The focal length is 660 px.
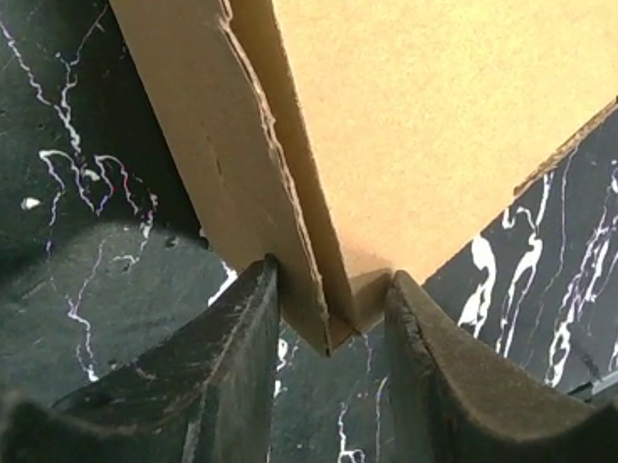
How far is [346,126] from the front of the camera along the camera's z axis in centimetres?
12.3

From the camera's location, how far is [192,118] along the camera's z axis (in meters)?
0.144

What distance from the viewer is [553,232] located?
0.332m

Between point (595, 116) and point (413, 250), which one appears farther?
point (595, 116)

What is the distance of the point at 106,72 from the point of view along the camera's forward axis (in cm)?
15.5

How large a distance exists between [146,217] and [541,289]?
23.8 centimetres

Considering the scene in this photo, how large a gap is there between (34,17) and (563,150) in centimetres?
13.9

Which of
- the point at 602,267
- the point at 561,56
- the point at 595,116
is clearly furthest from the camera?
the point at 602,267

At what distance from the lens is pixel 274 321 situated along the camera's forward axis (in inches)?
4.27

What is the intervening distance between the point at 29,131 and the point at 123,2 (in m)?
0.036

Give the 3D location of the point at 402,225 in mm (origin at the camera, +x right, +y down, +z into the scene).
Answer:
(20, -1, 142)

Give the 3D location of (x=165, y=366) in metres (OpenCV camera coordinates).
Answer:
(-0.019, 0.018, 0.090)

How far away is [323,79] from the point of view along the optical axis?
0.379 feet

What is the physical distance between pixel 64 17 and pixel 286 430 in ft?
0.513

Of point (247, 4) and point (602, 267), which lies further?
point (602, 267)

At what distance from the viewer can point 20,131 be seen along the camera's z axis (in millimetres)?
146

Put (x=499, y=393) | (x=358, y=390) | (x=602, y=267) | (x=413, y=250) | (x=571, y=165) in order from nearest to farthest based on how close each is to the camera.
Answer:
(x=499, y=393) < (x=413, y=250) < (x=358, y=390) < (x=571, y=165) < (x=602, y=267)

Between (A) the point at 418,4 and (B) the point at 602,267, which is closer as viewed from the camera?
(A) the point at 418,4

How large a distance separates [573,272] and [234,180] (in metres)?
0.277

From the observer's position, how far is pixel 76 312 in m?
0.169

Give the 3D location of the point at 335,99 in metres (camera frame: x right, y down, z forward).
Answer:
(0.005, -0.024, 0.119)

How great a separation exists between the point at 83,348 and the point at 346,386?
0.112 meters

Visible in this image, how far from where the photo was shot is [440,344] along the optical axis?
0.318 feet
